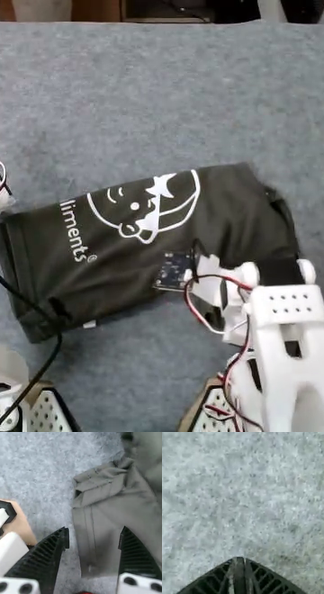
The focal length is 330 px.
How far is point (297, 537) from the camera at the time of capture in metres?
0.14

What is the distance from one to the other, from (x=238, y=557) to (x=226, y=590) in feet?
0.07

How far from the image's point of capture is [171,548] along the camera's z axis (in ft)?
0.44

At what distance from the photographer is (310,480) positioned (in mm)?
137

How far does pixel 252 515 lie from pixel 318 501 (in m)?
0.03

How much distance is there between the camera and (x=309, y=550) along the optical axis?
5.43 inches

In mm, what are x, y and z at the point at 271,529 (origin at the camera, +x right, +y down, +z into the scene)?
(12, 7, 136)

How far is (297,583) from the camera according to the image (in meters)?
0.14

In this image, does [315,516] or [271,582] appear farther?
[315,516]

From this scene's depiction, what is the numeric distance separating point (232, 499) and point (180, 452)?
0.03 m

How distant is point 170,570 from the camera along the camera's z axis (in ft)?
0.44

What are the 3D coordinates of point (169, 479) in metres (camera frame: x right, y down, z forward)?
(-0.029, -0.013, 0.132)

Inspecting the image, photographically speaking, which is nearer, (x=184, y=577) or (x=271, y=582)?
(x=271, y=582)

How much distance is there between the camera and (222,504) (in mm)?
134

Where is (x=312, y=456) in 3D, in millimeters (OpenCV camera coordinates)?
(29, -24, 136)

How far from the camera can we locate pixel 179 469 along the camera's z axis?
5.20 inches

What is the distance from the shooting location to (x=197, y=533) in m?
0.13

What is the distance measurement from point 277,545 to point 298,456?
0.04m

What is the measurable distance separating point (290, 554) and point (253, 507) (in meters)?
0.03

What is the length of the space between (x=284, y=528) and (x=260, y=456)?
32mm
